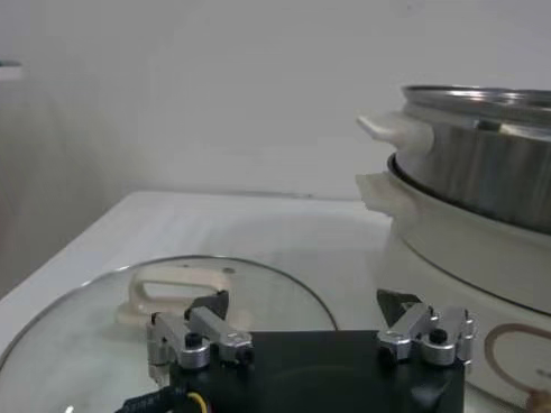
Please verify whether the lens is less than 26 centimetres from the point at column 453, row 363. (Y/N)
Y.

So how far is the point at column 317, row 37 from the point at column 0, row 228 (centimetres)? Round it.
70

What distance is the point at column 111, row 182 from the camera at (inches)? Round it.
27

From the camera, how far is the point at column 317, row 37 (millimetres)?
583

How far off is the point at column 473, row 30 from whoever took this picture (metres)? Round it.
0.57

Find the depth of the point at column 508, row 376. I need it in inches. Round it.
10

